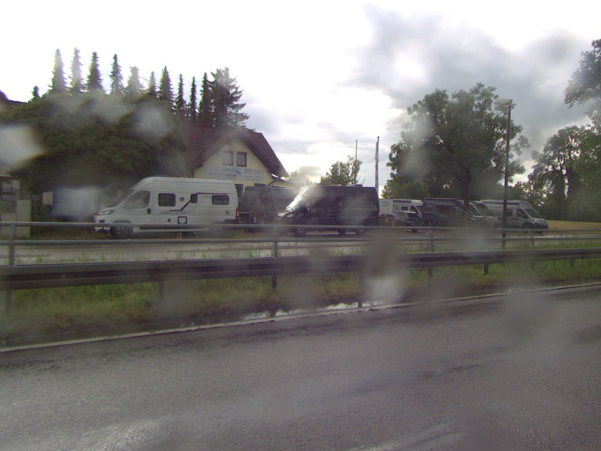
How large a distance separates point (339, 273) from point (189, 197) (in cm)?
1162

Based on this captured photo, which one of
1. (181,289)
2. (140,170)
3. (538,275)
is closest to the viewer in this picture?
(181,289)

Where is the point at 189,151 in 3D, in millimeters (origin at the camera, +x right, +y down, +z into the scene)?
(-8484, -5486, 32972)

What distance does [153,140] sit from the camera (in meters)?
20.5

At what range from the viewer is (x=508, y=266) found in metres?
11.6

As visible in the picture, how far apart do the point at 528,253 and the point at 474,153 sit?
58.7 ft

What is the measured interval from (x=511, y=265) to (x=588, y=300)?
13.3 feet

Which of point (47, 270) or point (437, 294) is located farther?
point (437, 294)

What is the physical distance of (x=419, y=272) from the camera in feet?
33.9

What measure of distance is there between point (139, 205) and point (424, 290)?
43.7ft

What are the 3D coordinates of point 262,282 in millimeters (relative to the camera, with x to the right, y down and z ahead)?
(-729, 1059, 8191)

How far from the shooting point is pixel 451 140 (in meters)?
30.1

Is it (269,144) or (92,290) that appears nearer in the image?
(92,290)

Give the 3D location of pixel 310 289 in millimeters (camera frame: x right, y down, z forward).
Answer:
(192, 1138, 7811)

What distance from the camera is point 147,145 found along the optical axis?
20.4m

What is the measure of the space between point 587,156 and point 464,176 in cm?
2632

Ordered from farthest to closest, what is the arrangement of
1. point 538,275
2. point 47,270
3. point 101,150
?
point 101,150
point 538,275
point 47,270

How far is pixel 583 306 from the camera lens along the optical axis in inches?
283

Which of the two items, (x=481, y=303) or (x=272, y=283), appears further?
(x=481, y=303)

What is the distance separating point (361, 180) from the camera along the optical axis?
219ft

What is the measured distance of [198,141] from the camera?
34758 millimetres

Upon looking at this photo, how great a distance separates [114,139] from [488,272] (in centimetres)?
1685

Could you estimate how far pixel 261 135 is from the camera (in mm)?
39551
